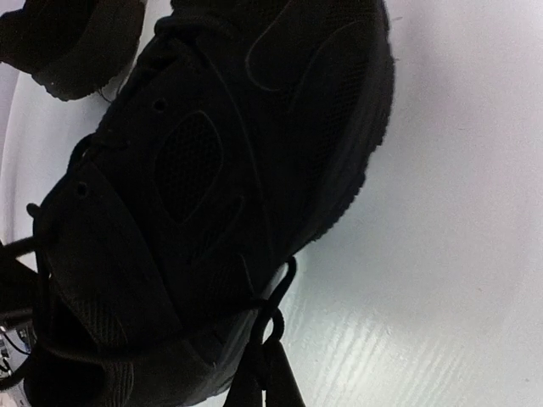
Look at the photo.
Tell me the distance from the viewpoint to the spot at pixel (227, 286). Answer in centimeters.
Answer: 9.4
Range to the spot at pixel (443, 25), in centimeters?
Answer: 10.6
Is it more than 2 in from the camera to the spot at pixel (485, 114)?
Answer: yes
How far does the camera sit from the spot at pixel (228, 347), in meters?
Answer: 0.102
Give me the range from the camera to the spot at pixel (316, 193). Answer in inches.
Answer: 4.0
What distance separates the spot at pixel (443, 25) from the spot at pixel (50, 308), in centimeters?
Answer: 19.9
